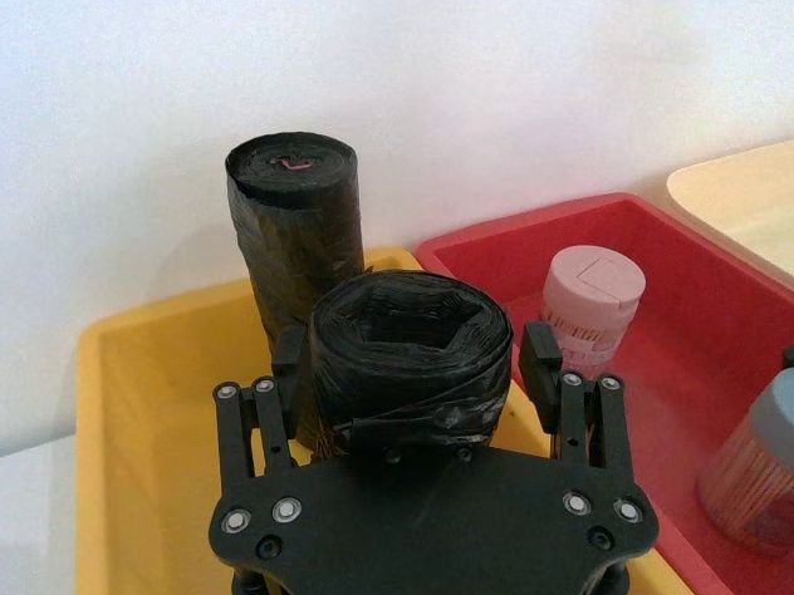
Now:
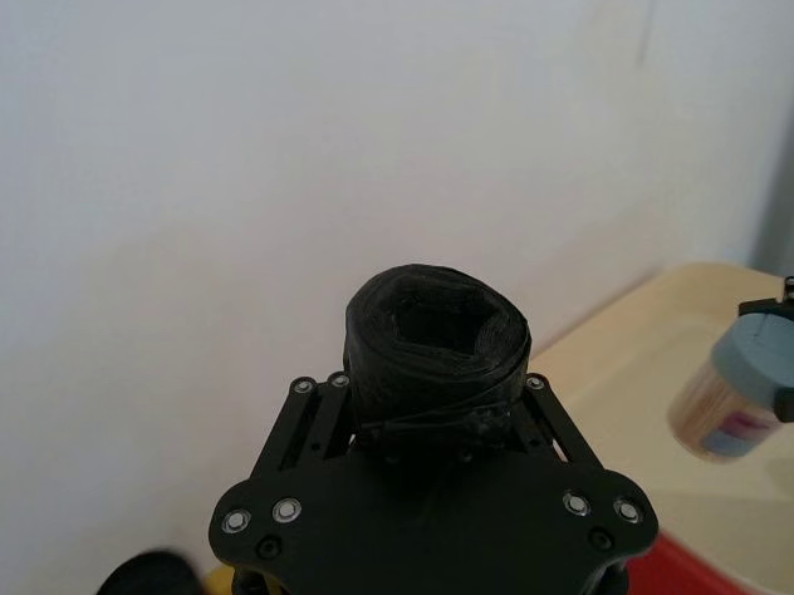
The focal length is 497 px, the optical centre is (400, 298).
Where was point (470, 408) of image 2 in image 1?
on the gripper
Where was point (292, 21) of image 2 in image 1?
out of view
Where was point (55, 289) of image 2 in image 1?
out of view
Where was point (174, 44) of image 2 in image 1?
out of view
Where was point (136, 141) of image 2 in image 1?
out of view
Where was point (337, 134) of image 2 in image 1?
out of view
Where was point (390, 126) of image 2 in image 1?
out of view
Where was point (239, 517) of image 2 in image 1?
on the gripper
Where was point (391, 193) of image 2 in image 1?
out of view
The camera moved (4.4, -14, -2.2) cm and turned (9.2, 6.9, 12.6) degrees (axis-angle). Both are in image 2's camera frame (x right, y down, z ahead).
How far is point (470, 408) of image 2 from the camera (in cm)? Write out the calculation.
Same point in image 1: it moves with the camera, so can't triangulate
Estimated depth ≈ 12.1 cm
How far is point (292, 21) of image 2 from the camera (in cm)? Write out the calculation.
Same point in image 1: out of view, so can't triangulate
Estimated depth ≈ 23.3 cm
